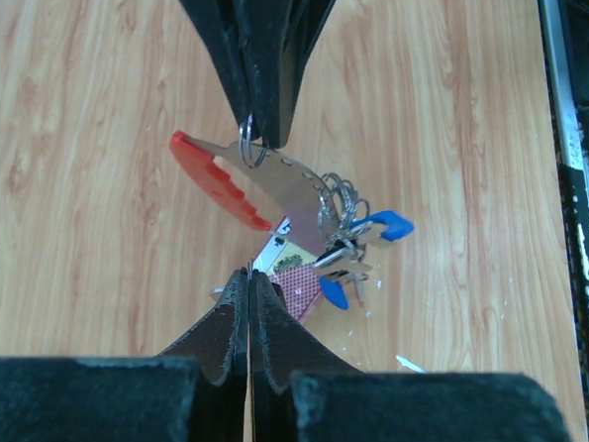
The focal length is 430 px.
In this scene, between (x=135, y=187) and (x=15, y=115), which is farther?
(x=15, y=115)

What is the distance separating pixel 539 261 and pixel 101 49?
510mm

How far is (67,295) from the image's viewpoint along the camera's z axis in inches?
16.61

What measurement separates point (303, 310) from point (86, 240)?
0.816ft

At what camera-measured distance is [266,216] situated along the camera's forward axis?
395 mm

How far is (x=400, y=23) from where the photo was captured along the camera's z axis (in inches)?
16.68

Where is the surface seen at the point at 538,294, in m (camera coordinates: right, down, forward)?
(0.182, 0.056, 0.337)

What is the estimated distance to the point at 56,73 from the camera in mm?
508

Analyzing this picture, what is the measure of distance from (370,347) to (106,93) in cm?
39.9

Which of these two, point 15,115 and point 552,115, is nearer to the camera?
point 552,115

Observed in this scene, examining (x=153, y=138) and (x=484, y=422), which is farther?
(x=153, y=138)

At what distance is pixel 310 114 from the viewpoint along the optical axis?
418mm

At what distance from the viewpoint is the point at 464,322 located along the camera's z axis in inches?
13.46

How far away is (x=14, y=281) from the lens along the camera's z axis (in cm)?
44.0

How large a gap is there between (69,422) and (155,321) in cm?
39.1

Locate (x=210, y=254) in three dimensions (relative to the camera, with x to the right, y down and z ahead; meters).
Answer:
(-0.081, 0.032, 0.401)

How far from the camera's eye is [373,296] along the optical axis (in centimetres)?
36.1
